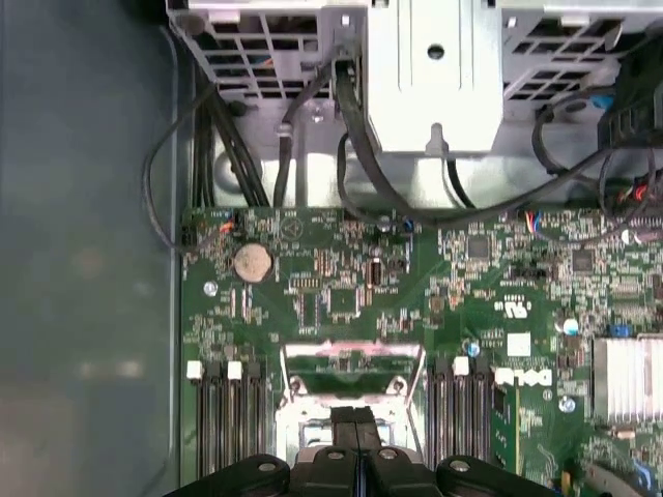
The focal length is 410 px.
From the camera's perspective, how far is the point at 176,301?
0.220 m

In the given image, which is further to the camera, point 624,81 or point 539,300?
point 539,300

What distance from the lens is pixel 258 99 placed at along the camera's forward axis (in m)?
0.232

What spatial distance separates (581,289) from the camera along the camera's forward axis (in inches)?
8.85

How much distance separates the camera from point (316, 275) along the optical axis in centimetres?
22.4

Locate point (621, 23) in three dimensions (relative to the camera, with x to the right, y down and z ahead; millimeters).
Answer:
(112, -88, 156)

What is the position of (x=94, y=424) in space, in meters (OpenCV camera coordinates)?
(-0.085, 0.062, 0.147)

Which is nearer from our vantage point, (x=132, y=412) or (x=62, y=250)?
(x=62, y=250)

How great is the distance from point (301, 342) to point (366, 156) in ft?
0.364

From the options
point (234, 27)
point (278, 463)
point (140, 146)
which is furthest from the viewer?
point (140, 146)

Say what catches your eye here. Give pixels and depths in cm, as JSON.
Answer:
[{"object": "coin battery", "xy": [254, 262], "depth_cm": 21.8}]

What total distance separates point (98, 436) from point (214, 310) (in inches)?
3.38

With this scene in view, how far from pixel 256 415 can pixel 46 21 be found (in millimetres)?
190

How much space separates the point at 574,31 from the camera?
164 millimetres

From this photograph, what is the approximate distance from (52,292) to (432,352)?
0.177m

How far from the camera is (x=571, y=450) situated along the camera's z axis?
22.3 centimetres

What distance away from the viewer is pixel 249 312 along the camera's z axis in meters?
0.224

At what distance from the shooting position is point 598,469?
19.4 cm
